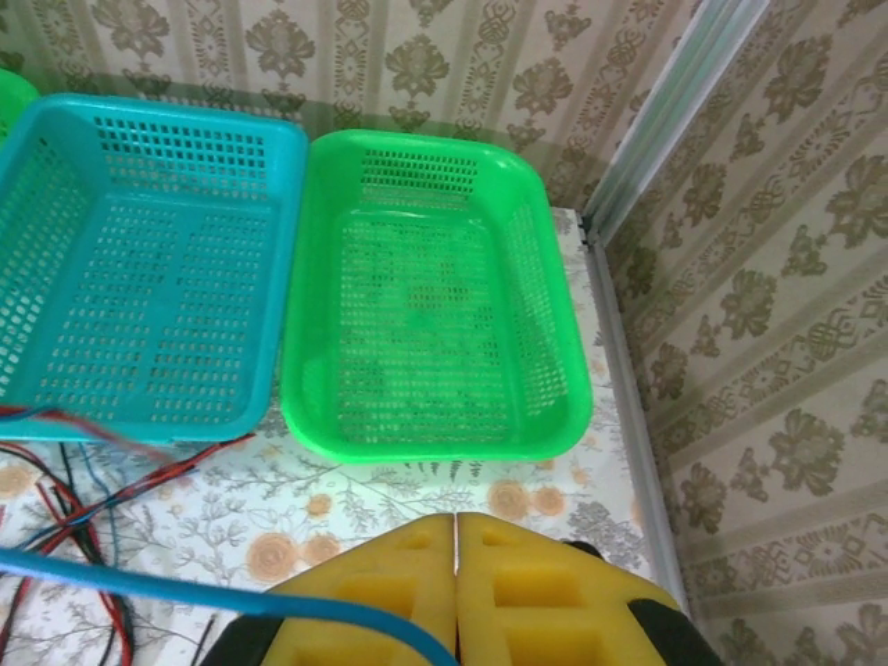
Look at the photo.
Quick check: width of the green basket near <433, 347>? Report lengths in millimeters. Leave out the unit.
263
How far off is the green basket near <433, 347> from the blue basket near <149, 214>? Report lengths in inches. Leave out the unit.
13.7
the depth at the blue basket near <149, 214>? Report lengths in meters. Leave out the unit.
0.596
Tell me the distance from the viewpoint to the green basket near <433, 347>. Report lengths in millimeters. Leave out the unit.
582
